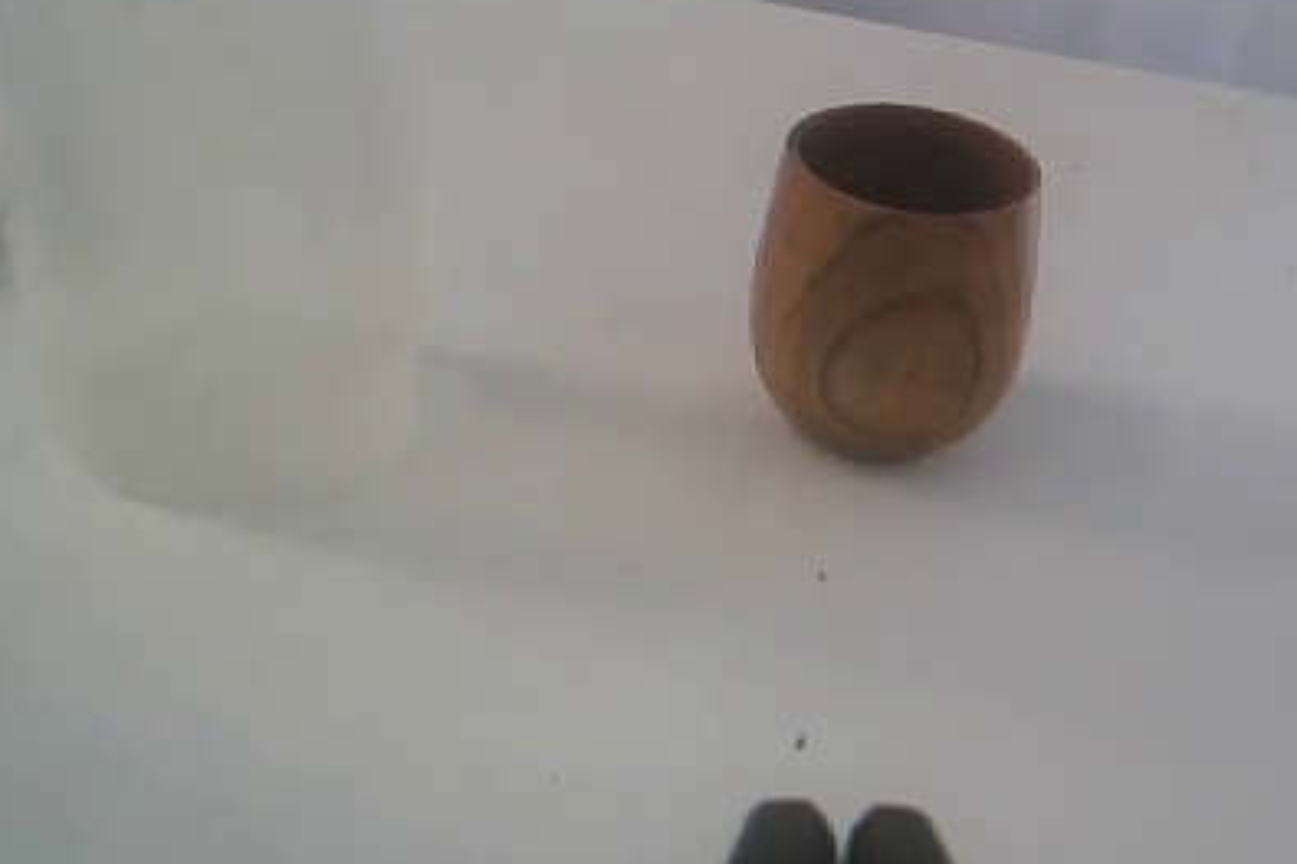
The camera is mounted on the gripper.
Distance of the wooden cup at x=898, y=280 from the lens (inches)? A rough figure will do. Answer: approx. 15 inches
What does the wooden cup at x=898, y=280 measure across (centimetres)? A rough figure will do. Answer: approx. 7 centimetres
